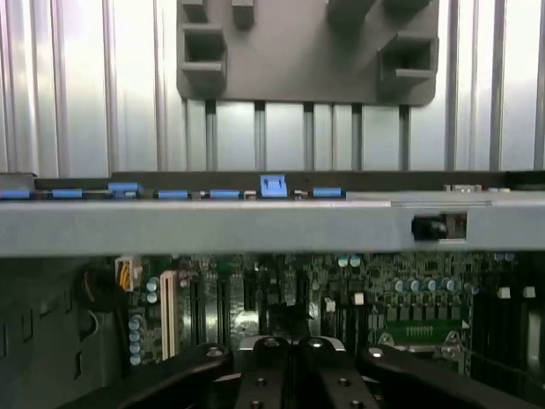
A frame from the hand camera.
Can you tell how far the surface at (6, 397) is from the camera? 5.9 in.
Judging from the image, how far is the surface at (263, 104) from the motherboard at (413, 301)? 7.8 in.
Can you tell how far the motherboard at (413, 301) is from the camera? 10.8 in.
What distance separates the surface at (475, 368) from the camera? 11.0 in.
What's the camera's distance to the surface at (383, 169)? 11.4 in.
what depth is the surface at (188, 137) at 11.0 in.
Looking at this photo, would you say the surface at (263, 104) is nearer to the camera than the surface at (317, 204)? Nope.
